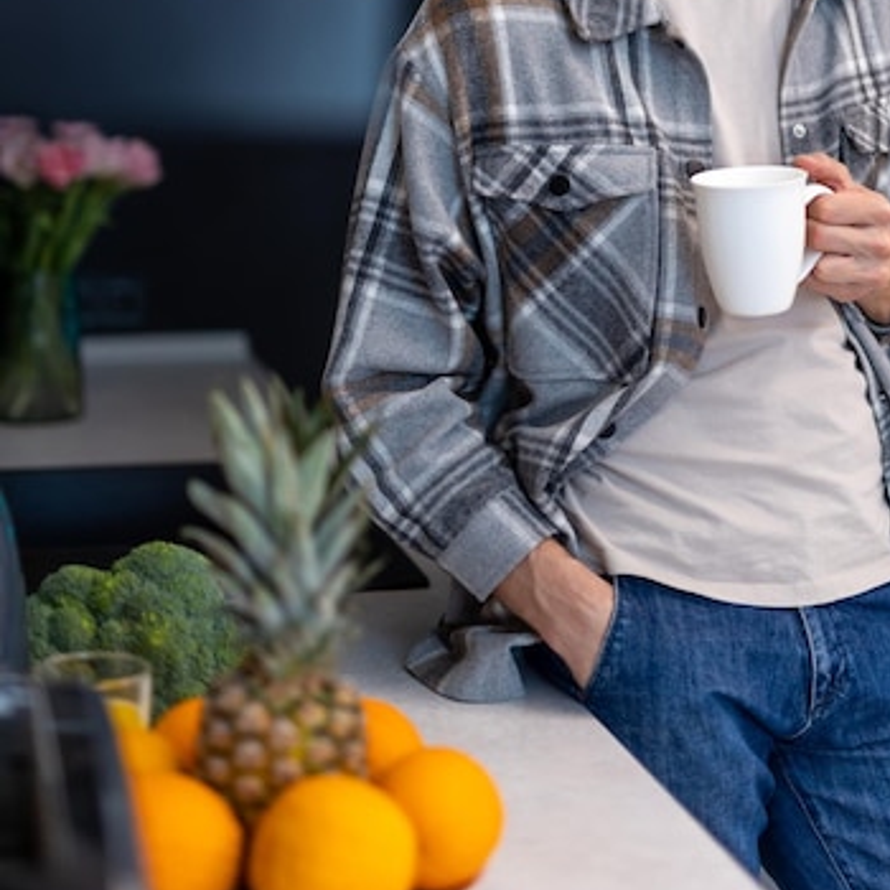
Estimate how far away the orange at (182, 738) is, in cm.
188.1
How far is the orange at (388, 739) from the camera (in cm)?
189.8
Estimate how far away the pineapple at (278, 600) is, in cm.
179.3
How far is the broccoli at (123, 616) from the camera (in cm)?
212.6
